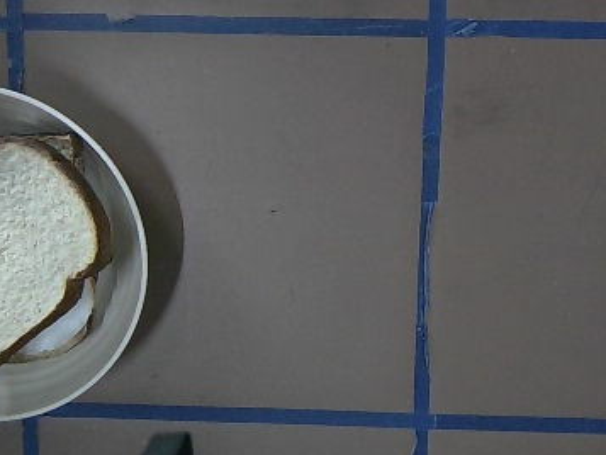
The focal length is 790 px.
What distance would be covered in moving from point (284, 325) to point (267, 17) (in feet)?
0.60

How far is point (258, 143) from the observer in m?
0.47

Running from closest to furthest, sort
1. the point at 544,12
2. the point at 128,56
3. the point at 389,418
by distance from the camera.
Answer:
the point at 544,12 → the point at 128,56 → the point at 389,418

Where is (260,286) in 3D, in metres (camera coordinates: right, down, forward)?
(-0.025, 0.035, 0.484)

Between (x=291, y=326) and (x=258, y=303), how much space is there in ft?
0.08

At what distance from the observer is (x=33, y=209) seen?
1.446 feet

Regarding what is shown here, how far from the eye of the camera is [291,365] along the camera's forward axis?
1.618 ft

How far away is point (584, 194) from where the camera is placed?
1.478ft

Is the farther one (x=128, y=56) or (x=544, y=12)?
(x=128, y=56)

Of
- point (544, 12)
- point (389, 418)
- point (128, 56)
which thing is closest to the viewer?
point (544, 12)

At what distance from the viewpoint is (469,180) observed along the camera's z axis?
1.498 feet

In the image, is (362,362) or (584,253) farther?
(362,362)

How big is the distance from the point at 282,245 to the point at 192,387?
107 mm

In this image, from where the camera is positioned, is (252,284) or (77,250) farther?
(252,284)

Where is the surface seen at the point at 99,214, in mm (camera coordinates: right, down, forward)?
(-109, -7, 435)

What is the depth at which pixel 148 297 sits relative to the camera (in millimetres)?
494

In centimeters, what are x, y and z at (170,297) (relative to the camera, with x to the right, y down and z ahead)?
(-8.0, 4.2, 49.2)

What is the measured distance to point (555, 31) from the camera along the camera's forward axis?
43.2 centimetres

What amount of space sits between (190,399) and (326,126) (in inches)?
7.46

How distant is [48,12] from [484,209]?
279 millimetres

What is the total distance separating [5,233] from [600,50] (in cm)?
34.5

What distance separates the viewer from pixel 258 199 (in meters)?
0.47

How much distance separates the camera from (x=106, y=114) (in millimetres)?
472
